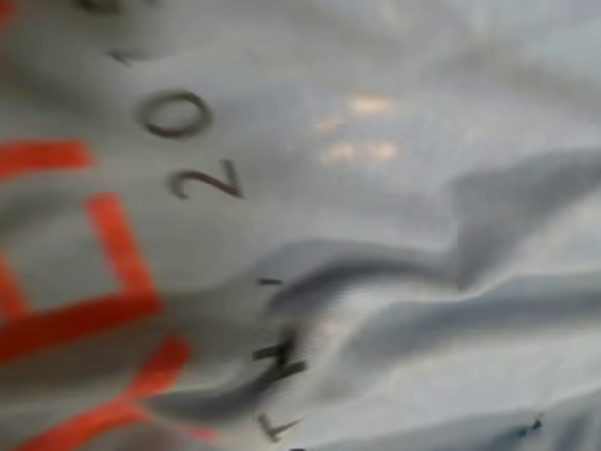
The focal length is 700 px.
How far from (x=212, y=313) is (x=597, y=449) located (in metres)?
0.151

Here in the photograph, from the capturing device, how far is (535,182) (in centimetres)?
17.6

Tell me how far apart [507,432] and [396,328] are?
6.3cm

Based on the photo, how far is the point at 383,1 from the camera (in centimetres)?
14.5

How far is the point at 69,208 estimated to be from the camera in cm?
14.6

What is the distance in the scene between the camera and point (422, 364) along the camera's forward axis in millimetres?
193

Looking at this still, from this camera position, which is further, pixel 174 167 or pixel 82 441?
pixel 82 441

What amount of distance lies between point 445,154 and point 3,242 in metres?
0.100

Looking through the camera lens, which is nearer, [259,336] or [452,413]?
[259,336]

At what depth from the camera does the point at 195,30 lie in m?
0.137

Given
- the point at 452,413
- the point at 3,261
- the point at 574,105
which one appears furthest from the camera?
the point at 452,413

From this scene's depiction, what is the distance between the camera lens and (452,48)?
0.154 m

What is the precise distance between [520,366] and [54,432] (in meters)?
0.131

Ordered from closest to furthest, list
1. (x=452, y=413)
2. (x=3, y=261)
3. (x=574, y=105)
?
1. (x=3, y=261)
2. (x=574, y=105)
3. (x=452, y=413)

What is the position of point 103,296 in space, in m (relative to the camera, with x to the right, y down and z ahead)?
(-0.044, 0.016, 0.157)

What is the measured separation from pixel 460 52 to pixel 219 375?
0.097m

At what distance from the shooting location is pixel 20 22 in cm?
12.8

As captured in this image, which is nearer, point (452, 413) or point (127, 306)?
point (127, 306)

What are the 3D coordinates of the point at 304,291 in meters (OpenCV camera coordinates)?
(0.001, 0.016, 0.171)

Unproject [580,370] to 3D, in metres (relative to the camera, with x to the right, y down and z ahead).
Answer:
(0.088, 0.045, 0.213)

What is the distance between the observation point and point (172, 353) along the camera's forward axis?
0.553ft

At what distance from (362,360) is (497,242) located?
1.87 inches

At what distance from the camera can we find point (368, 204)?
16.5 centimetres
